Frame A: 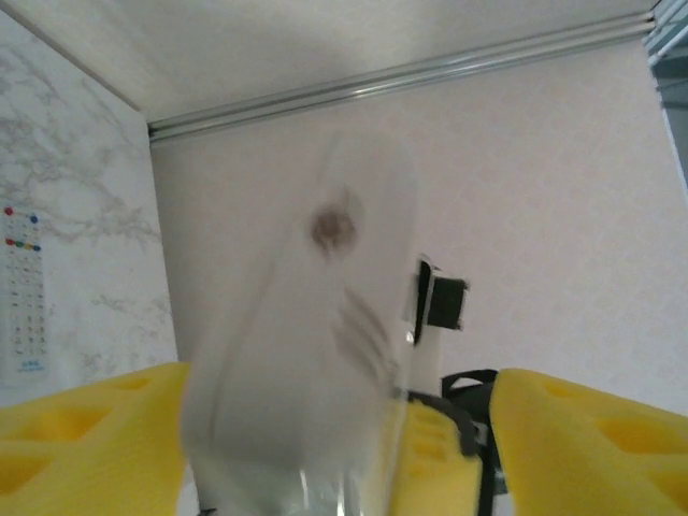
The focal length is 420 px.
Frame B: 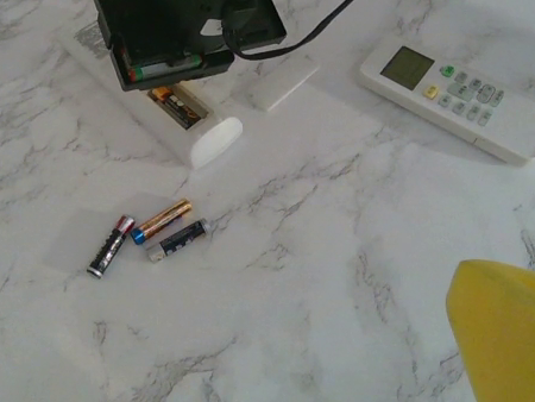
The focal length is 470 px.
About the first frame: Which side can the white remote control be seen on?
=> left
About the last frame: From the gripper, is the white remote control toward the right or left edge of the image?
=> right
